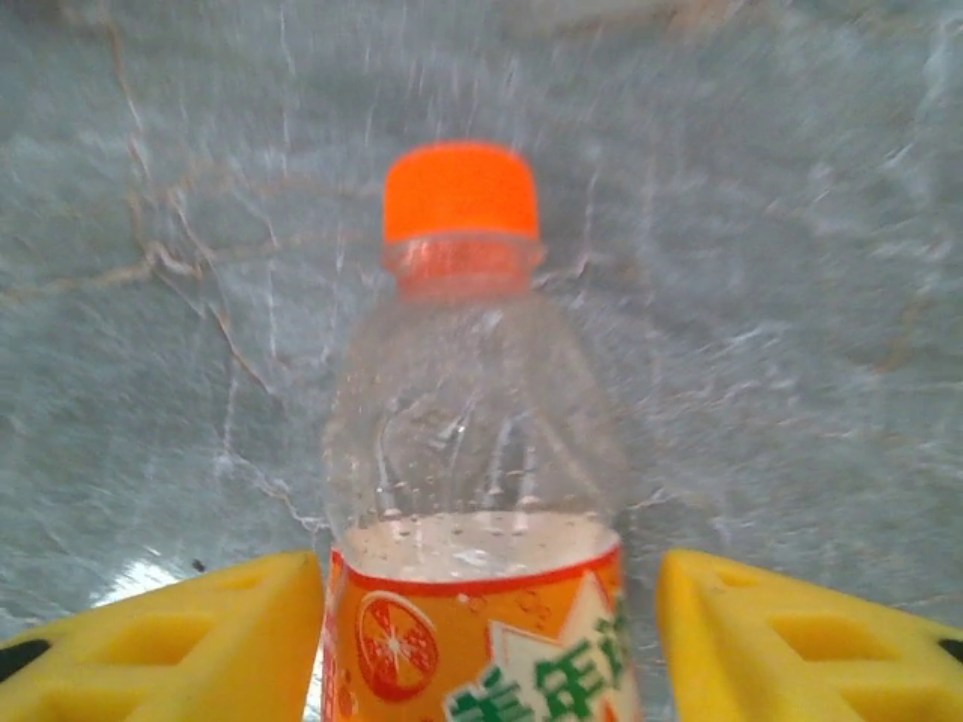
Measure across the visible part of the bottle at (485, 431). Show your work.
Real size ≈ 6.8 cm
Opposite edges: (325, 431), (614, 431)
Size in the image = 614 - 325 = 289 px
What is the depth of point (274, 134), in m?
0.15
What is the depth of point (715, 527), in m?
0.14
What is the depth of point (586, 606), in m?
0.08
